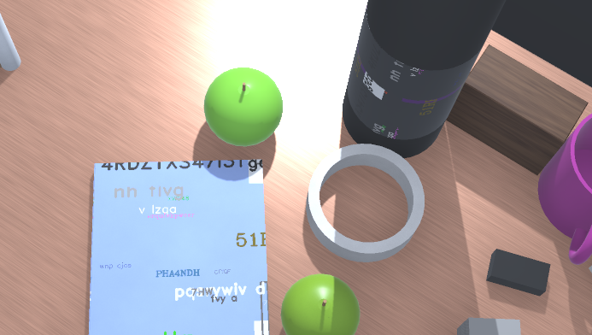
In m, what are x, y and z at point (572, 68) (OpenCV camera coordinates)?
(0.350, -0.125, 1.140)

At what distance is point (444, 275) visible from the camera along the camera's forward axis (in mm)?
727

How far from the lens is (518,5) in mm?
1104

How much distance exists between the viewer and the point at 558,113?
2.337 ft

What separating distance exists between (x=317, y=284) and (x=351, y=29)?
25.8 cm

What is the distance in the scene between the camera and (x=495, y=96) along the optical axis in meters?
0.714

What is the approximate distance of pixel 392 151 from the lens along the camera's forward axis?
0.740m

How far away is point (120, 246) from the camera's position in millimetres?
707

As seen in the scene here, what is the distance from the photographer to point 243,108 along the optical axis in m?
0.709

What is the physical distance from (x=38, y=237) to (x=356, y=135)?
272mm

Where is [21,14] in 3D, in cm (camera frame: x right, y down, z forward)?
(-24.2, -13.4, 79.5)

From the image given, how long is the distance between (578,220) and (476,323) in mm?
124

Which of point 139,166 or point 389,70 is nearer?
point 389,70

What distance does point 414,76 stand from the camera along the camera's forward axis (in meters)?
0.631

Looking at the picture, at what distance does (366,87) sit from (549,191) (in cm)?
17.9

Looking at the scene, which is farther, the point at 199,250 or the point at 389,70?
the point at 199,250
